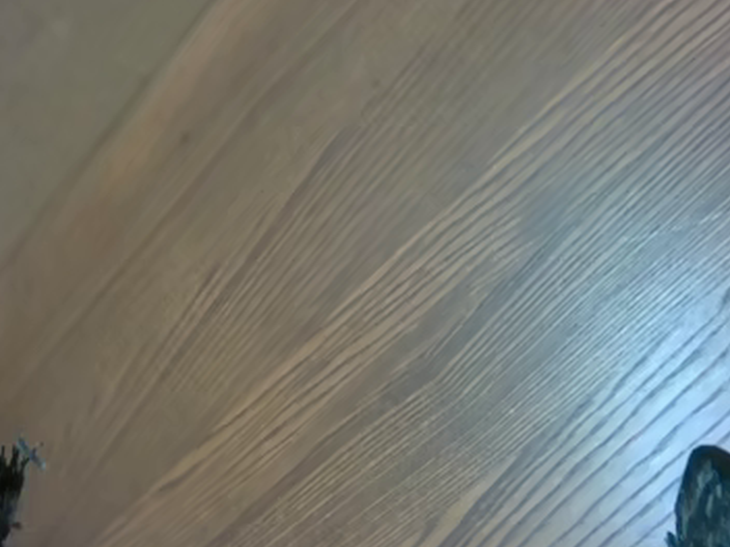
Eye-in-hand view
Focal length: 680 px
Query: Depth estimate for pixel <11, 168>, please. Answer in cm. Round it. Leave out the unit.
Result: 72
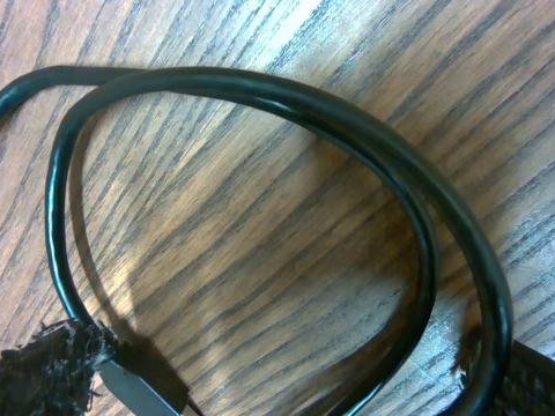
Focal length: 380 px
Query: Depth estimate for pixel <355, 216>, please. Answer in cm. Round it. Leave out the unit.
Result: 9
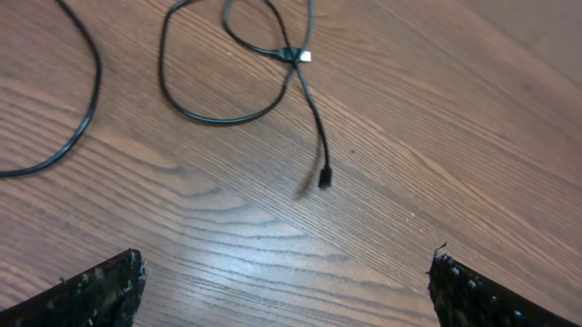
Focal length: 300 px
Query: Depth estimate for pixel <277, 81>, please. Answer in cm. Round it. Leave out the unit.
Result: 33
